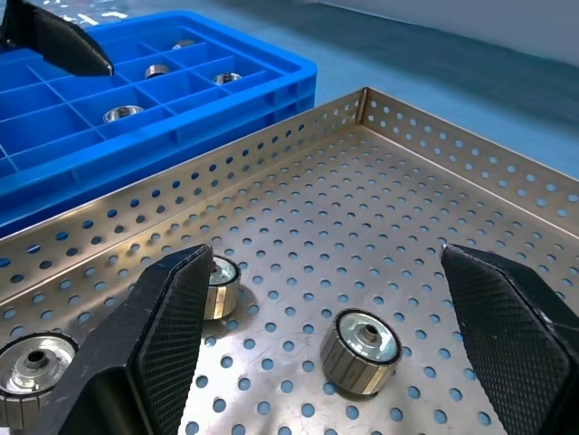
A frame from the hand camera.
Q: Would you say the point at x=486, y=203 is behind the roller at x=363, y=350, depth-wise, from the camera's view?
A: yes
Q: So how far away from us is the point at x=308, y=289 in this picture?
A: approx. 21 cm
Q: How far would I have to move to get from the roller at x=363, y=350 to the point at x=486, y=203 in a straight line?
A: approx. 18 cm
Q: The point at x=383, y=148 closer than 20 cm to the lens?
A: no
